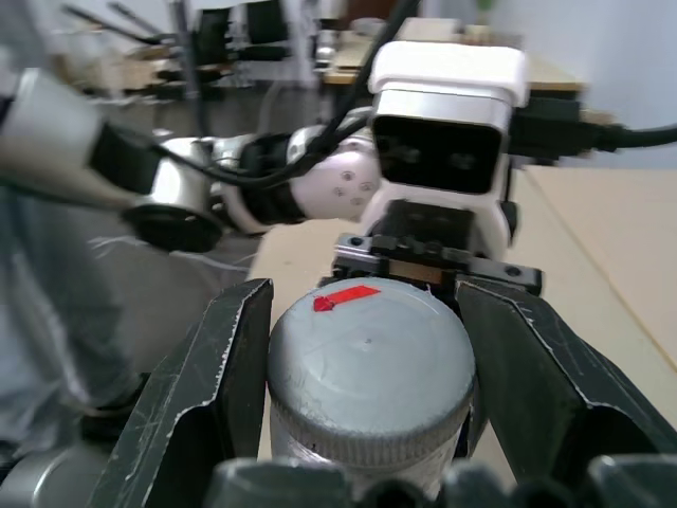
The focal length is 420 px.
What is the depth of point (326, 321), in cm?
9.5
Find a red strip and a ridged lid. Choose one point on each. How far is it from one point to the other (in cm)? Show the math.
Red strip: at (323, 304), depth ≈ 10.0 cm
Ridged lid: at (372, 375), depth ≈ 8.3 cm
Gap across the image ≈ 1.6 cm
Depth gap = 10.0 − 8.3 = 1.7 cm
Straight-line distance = √(gap across the image² + depth gap²) = √(1.6² + 1.7²) = 2.3 cm
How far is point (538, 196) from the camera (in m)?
0.59
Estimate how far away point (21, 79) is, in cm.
22.6
